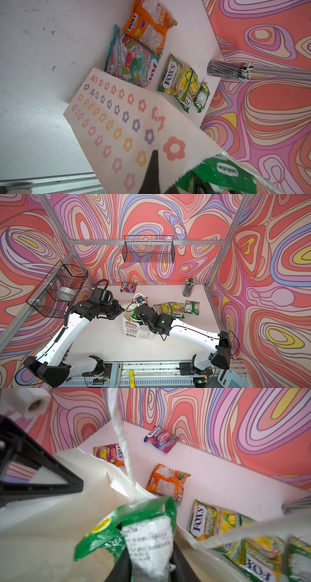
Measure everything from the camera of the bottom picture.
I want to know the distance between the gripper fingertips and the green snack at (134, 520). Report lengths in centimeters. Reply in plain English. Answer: 4 cm.
